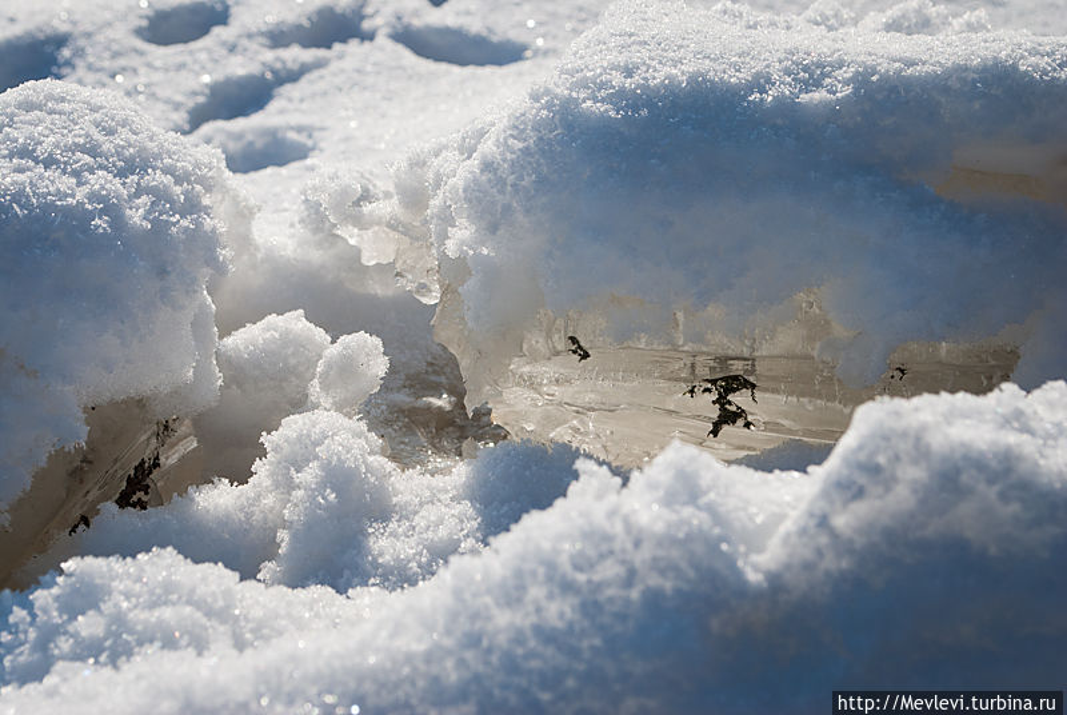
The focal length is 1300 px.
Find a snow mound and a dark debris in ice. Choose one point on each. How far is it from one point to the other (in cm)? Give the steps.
Snow mound: at (348, 372), depth ≈ 89.5 cm
Dark debris in ice: at (724, 400), depth ≈ 83.4 cm
Gap across the image ≈ 25.0 cm
Depth gap = 89.5 - 83.4 = 6.1 cm
Distance = sqrt(gap across the image^2 + depth gap^2) = sqrt(25.0^2 + 6.1^2) = 25.7 cm
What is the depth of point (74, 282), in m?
0.75
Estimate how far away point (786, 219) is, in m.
0.75
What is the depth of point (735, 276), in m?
0.74
